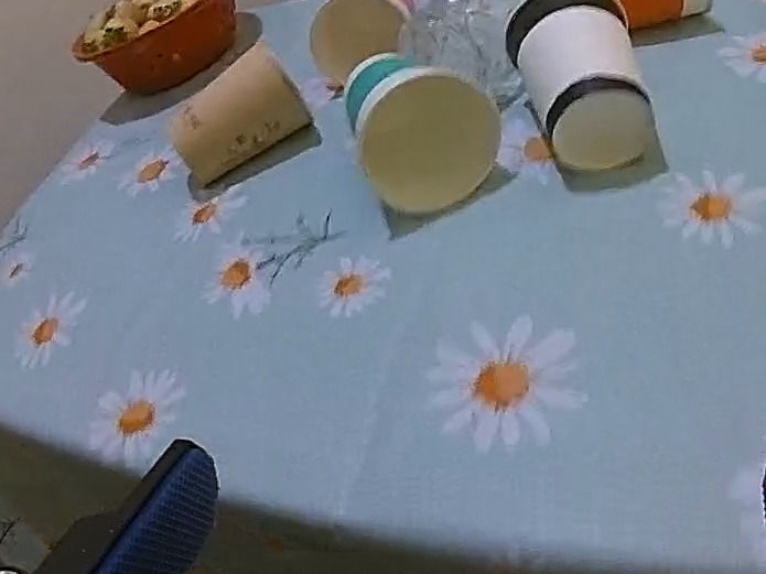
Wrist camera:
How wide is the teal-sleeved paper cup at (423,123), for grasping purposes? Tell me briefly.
Around 73 millimetres across.

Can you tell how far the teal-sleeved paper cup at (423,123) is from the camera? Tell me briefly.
I'd estimate 330 millimetres.

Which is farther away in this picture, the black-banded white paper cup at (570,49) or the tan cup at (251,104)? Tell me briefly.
the tan cup

